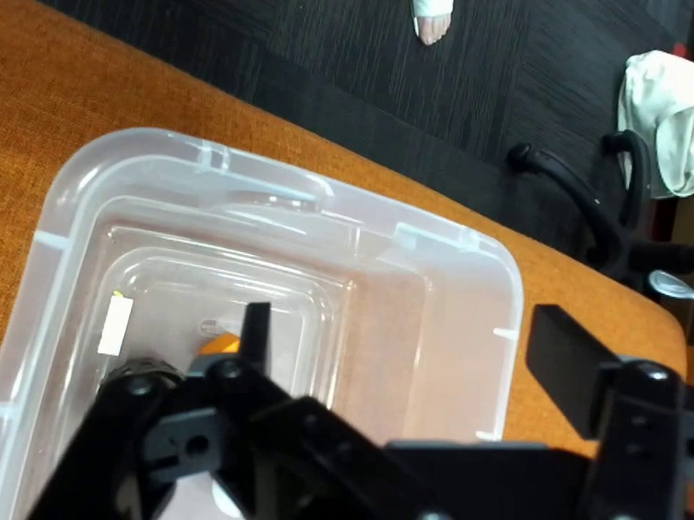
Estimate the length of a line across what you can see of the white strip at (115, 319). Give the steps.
Actual size ≈ 3.8 cm
Edge pixels: (107, 354), (122, 296)
Size in the image = √((122 - 107)² + (354 - 296)²) = 60 px
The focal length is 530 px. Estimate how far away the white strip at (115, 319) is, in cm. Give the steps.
Depth = focal length · actual size / size in the image = 530 · 3.8 / 60 = 33.6 cm
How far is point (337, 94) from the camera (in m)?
1.09
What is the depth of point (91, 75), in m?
0.34
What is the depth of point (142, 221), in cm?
33.9
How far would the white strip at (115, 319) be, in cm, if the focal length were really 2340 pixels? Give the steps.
Depth = focal length · actual size / size in the image = 2340 · 3.8 / 60 = 148.2 cm
